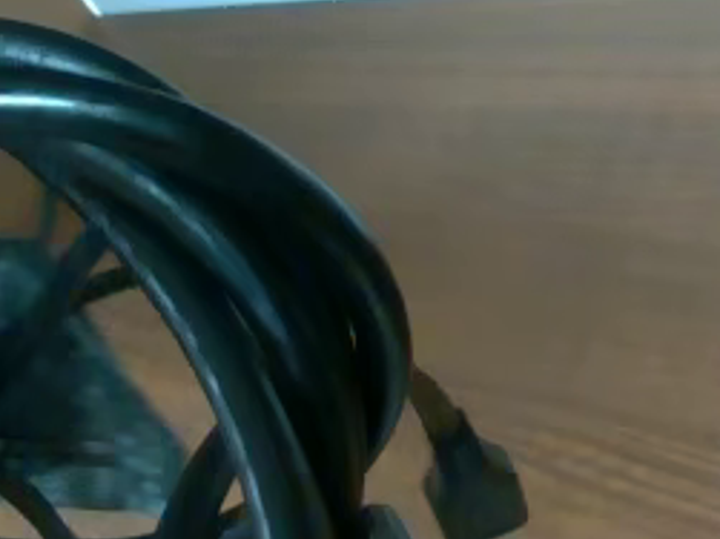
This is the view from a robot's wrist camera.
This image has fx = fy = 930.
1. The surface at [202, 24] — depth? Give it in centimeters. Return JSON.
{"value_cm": 100.5}
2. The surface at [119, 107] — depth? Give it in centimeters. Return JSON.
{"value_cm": 8.0}
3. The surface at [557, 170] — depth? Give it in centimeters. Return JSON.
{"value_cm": 63.0}
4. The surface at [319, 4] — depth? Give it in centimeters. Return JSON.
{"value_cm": 91.6}
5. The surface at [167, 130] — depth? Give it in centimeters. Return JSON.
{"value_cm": 8.1}
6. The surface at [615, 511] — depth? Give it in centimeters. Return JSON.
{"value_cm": 46.8}
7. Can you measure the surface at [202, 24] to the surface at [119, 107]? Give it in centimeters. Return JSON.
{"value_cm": 97.1}
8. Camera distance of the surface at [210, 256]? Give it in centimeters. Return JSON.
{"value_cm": 8.3}
